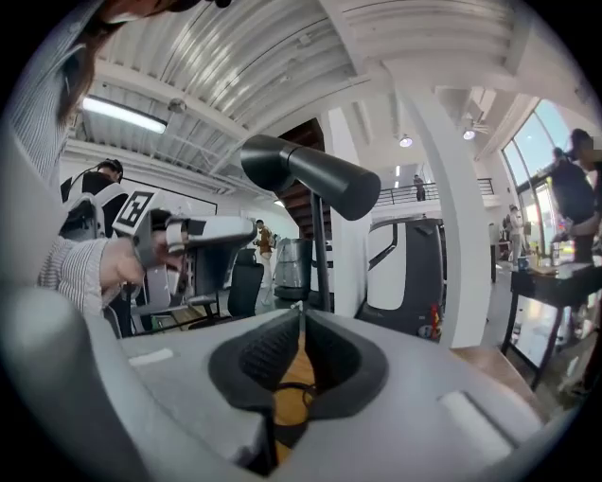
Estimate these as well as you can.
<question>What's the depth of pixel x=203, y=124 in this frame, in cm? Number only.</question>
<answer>149.9</answer>
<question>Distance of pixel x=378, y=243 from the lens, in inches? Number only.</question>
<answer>48.4</answer>
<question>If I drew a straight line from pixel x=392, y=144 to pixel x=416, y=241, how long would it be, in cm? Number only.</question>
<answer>642.1</answer>
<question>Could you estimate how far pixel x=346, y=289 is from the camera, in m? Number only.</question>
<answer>1.187</answer>
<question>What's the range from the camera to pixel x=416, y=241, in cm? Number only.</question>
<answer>99.1</answer>
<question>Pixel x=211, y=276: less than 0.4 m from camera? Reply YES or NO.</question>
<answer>YES</answer>
